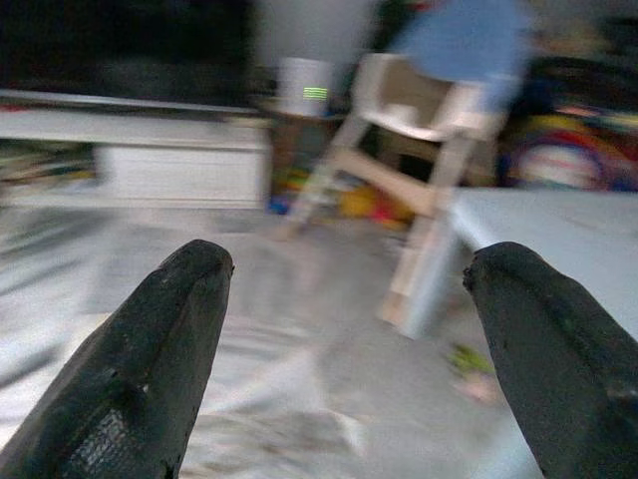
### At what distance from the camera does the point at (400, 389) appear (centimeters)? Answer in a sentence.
From the lens, the point at (400, 389) is about 95.7 centimeters away.

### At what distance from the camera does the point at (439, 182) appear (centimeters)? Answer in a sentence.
From the lens, the point at (439, 182) is about 113.3 centimeters away.

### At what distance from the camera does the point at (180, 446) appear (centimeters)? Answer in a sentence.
From the lens, the point at (180, 446) is about 7.7 centimeters away.

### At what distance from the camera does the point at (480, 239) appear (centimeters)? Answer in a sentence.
From the lens, the point at (480, 239) is about 86.3 centimeters away.

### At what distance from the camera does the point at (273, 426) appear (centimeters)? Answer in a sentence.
From the lens, the point at (273, 426) is about 85.7 centimeters away.

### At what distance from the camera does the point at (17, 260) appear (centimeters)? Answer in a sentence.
From the lens, the point at (17, 260) is about 115.0 centimeters away.

